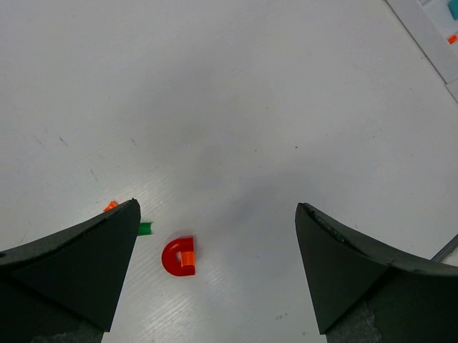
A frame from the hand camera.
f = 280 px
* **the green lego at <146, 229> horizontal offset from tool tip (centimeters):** left: 9.6
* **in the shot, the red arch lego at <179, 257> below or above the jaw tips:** below
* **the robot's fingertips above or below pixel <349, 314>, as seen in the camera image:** above
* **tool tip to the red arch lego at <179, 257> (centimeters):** 21.7
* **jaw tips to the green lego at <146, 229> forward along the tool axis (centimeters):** 8.4
